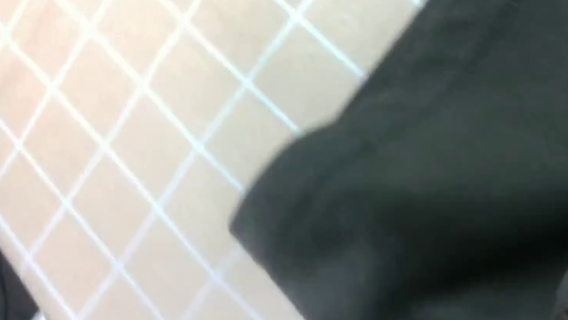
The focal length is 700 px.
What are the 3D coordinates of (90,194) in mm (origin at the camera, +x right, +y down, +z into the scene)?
(-100, 18, 384)

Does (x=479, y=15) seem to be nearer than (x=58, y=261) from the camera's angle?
Yes

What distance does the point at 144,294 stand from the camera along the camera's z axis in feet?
1.186

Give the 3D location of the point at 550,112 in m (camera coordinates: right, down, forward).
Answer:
(0.100, -0.018, 0.255)

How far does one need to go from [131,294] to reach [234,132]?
0.101 meters

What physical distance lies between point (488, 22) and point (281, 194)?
4.53 inches

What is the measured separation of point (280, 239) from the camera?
0.312 meters

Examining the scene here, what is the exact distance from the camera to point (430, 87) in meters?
0.283

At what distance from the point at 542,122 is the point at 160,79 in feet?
0.627

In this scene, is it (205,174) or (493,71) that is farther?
(205,174)

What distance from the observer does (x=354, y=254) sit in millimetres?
287

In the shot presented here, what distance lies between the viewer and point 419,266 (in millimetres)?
271

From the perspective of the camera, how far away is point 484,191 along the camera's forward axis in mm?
257

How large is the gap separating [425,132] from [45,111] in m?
0.223

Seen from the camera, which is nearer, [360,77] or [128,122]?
[360,77]

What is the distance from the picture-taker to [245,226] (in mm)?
325

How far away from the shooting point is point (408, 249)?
0.890ft

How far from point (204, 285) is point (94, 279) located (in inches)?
2.82

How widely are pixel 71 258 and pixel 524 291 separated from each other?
0.242 metres

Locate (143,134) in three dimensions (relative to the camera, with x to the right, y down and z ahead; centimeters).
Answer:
(-7.0, -1.3, 36.6)

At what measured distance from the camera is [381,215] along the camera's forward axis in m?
0.278
